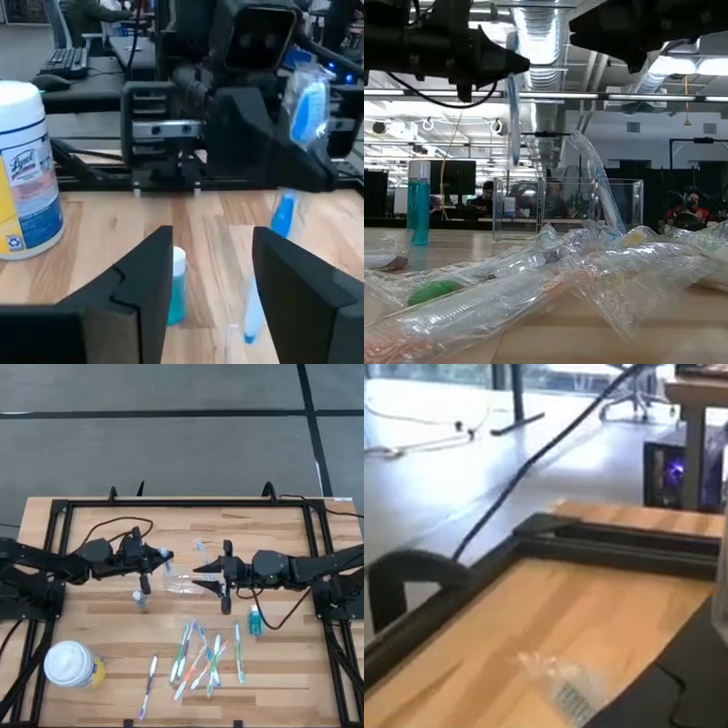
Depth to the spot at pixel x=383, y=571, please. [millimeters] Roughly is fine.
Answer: Depth: 625 millimeters.
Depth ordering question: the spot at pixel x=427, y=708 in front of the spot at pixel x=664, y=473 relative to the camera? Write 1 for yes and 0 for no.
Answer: 1
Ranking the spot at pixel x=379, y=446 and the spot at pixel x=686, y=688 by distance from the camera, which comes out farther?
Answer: I think the spot at pixel x=379, y=446.
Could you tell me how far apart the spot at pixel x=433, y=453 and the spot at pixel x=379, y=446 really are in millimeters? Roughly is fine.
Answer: 325 millimeters
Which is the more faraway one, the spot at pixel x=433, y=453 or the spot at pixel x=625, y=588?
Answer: The spot at pixel x=433, y=453 is deeper.
